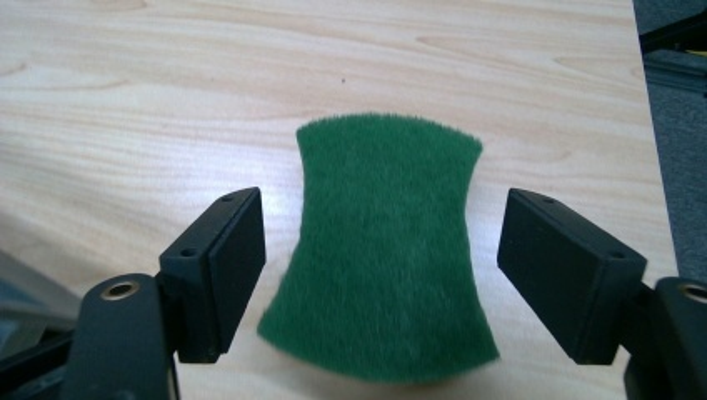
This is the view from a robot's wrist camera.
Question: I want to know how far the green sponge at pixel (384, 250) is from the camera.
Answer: Approx. 123 millimeters

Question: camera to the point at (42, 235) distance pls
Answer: Approx. 161 millimeters

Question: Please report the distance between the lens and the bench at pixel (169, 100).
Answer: Approx. 193 millimeters

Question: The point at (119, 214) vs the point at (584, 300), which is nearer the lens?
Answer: The point at (584, 300)

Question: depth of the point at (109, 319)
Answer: Approx. 60 millimeters

